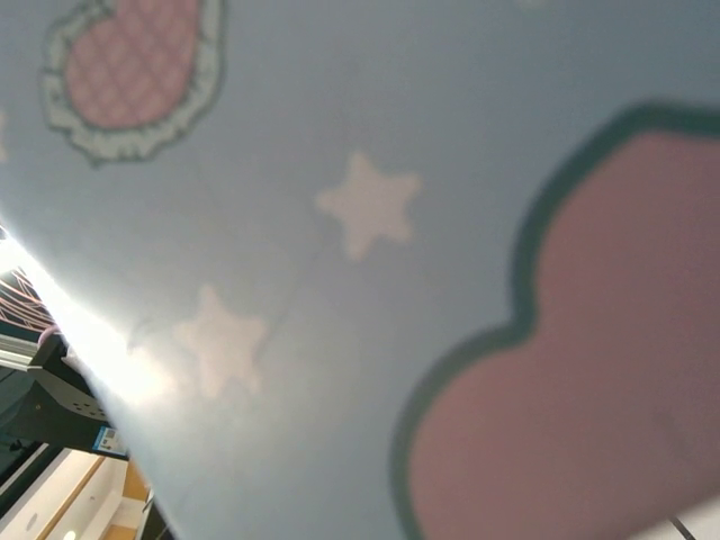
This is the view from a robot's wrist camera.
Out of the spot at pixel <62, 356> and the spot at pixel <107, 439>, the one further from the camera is the spot at pixel <107, 439>.
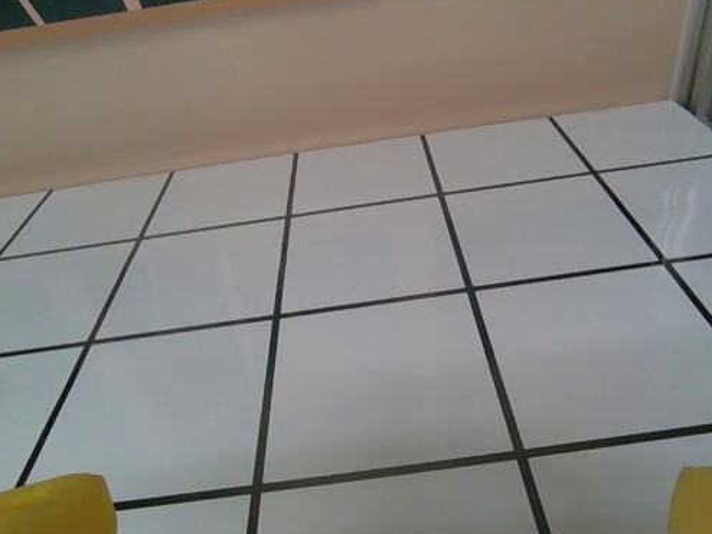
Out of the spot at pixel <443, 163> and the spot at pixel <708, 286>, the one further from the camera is the spot at pixel <443, 163>.
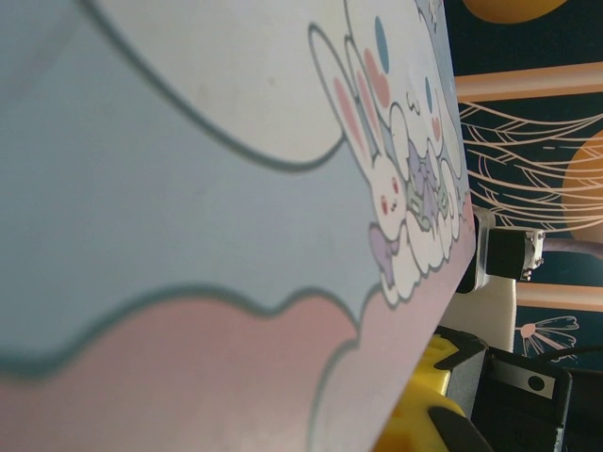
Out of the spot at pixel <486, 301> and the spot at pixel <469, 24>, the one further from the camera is the spot at pixel <469, 24>.
